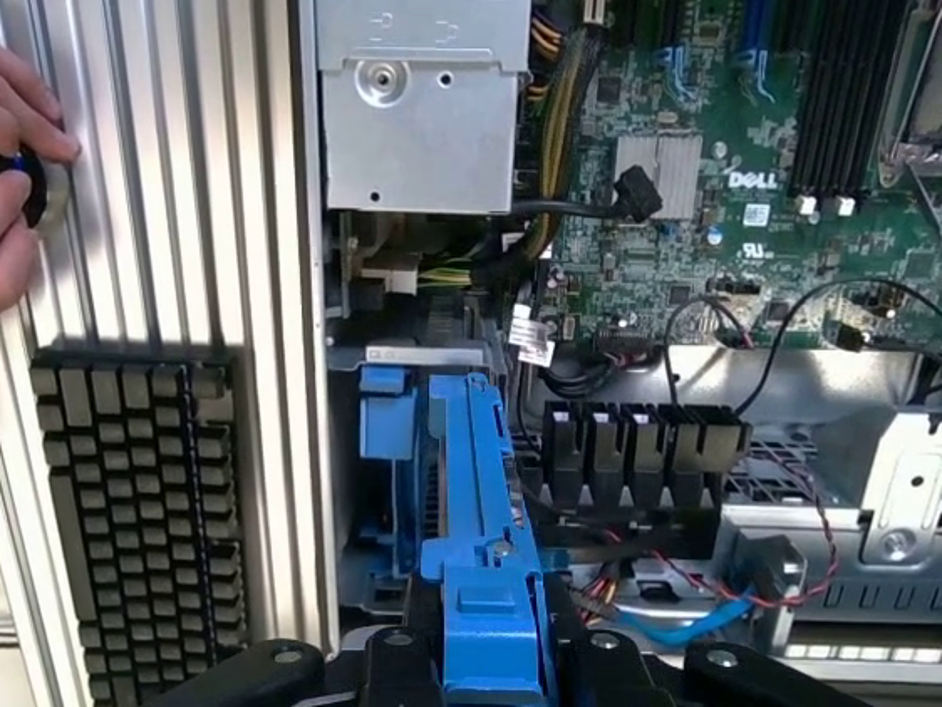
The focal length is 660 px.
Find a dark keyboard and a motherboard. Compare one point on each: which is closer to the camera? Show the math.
Dark keyboard: at (139, 433), depth ~ 40.4 cm
Motherboard: at (758, 106), depth ~ 34.3 cm
Depths: 34.3 < 40.4
Closer to the camera: motherboard
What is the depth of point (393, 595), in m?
0.308
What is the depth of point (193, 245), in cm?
39.9
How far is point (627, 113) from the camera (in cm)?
34.6
